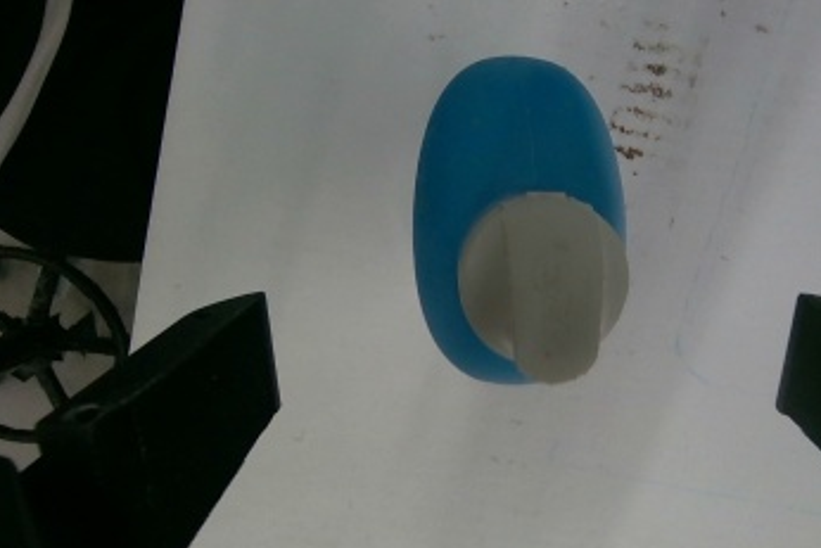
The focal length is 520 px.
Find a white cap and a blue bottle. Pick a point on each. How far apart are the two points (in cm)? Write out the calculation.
White cap: at (544, 269), depth ≈ 9.5 cm
Blue bottle: at (518, 221), depth ≈ 9.7 cm
Gap in the image plane ≈ 1.0 cm
Depth gap = 9.7 − 9.5 = 0.2 cm
Total distance = √(gap in the image plane² + depth gap²) = √(1.0² + 0.2²) = 1.0 cm
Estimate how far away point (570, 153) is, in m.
0.115
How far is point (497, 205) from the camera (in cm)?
10.2
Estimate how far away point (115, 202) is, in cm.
36.5
